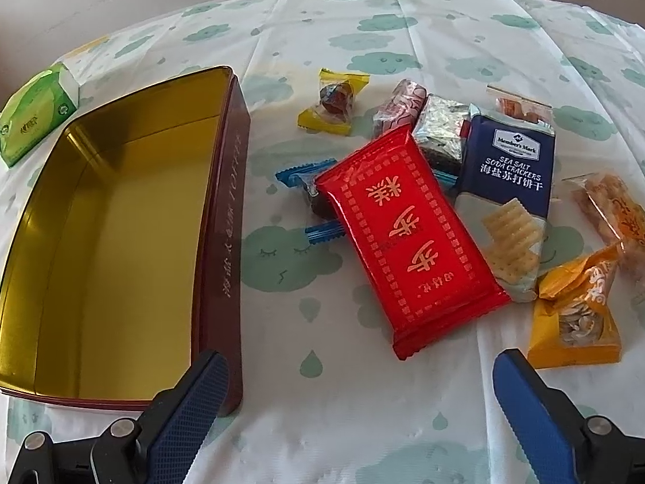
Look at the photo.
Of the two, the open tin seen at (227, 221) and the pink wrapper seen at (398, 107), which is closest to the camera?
The open tin.
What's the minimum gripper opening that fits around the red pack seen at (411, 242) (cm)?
Around 5.3 cm.
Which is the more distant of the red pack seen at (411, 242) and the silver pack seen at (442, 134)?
The silver pack.
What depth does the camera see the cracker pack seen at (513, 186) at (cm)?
Around 18.6 cm.
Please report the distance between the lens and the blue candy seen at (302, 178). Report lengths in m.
Around 0.206 m.
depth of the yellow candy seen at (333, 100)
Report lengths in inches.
Around 9.6 in.
